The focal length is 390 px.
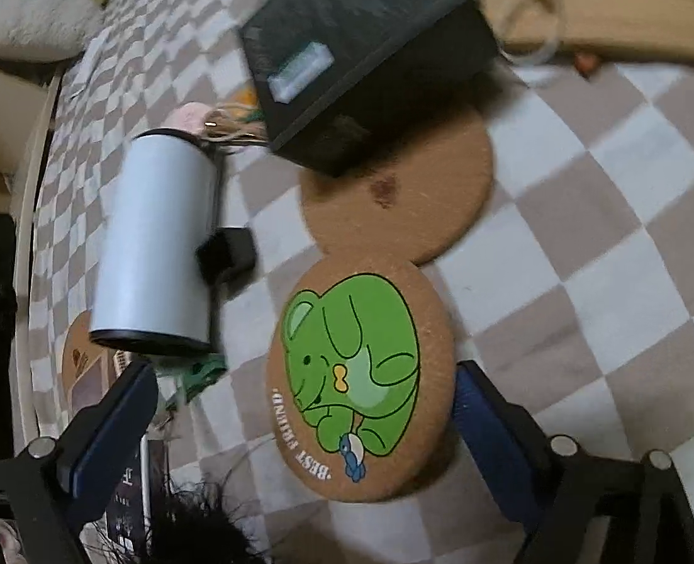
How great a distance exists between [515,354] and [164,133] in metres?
0.21

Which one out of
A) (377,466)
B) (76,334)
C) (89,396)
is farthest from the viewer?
(76,334)

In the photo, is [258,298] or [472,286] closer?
[472,286]

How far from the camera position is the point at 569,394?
0.368 feet

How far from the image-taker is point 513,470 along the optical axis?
0.07m

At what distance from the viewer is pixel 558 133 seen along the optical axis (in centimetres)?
13.0

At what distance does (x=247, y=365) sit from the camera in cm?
18.5

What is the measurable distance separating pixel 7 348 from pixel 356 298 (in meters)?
0.48

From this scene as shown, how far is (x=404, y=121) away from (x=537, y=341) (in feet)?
0.34

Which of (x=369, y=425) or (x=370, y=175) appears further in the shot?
(x=370, y=175)

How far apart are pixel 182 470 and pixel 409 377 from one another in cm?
15.5

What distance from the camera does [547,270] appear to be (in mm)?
126

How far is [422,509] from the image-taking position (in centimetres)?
12.5

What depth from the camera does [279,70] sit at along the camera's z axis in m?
0.14

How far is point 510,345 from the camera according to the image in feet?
0.42

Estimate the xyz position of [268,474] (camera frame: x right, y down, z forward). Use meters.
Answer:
(-0.034, 0.090, 0.162)

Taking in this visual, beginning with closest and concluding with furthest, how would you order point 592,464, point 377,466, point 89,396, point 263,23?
point 592,464 < point 377,466 < point 263,23 < point 89,396

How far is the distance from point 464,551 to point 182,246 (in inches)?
7.32

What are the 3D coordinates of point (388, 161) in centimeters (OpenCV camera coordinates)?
(1.9, -5.2, 16.3)

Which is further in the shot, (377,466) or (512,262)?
(512,262)

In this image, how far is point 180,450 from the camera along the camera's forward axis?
0.632ft

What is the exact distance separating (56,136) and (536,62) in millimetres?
653

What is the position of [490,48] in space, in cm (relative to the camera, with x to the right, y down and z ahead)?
(6.0, -9.1, 12.6)
